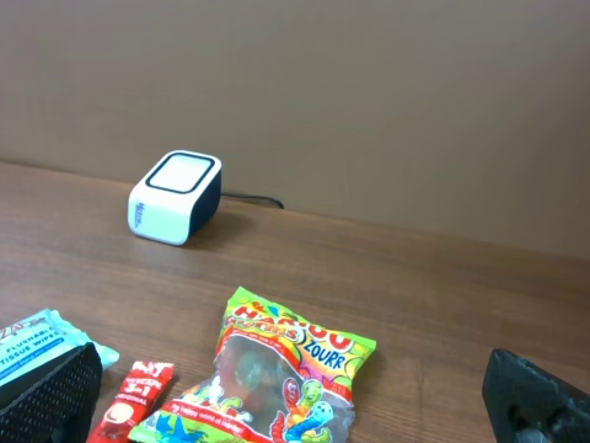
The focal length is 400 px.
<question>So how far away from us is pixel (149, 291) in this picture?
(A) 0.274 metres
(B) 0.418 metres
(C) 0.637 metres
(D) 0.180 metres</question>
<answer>B</answer>
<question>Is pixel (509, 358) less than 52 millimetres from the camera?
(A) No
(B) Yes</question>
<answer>A</answer>
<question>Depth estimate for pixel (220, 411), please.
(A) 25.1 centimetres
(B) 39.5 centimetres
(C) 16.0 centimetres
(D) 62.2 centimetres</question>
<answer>A</answer>
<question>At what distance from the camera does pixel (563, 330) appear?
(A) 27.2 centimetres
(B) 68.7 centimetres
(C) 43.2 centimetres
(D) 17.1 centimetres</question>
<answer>C</answer>
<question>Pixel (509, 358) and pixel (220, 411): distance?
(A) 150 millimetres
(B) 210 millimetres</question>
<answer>B</answer>
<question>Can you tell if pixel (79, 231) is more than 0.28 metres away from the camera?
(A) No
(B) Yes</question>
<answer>B</answer>
